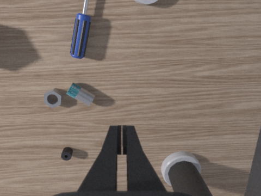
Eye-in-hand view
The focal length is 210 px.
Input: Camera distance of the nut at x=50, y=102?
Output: 41.0 cm
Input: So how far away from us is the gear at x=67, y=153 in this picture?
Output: 44.1 cm
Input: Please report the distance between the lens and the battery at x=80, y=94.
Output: 39.4 cm
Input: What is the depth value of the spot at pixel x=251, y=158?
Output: 51.5 cm
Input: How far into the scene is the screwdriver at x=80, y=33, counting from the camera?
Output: 35.7 cm
